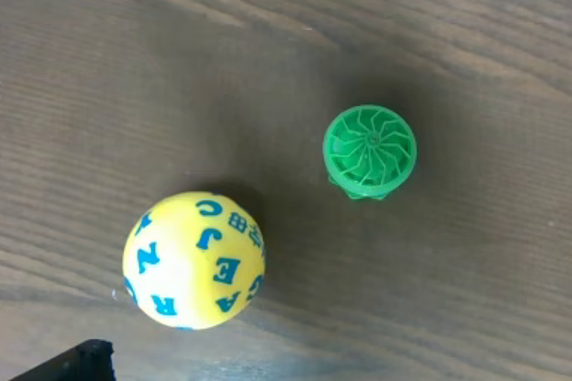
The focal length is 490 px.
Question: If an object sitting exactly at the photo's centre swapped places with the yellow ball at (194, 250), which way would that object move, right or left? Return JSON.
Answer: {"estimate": "left"}

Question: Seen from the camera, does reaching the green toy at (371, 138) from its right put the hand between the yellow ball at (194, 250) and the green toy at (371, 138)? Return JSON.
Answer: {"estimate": "no"}

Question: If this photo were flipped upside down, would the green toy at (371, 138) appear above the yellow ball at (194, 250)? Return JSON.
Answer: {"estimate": "no"}

